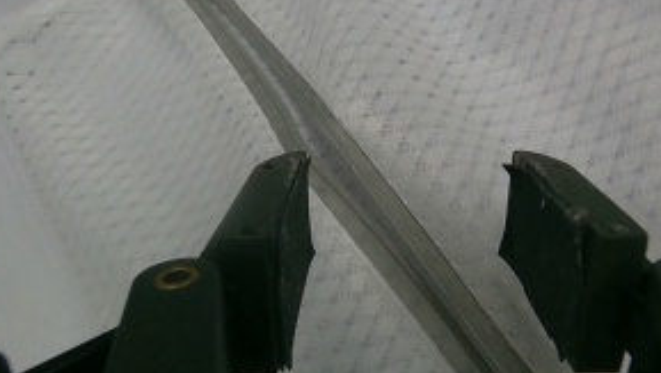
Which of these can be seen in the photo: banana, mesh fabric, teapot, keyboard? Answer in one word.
Mesh
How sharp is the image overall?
The image is somewhat soft and grainy, with little fine detail.
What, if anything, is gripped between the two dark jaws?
Nothing, the jaws are open
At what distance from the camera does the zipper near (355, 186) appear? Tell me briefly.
Around 14.2 centimeters.
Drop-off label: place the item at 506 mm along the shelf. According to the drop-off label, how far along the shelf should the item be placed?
The item should be placed at 506 mm along the shelf.
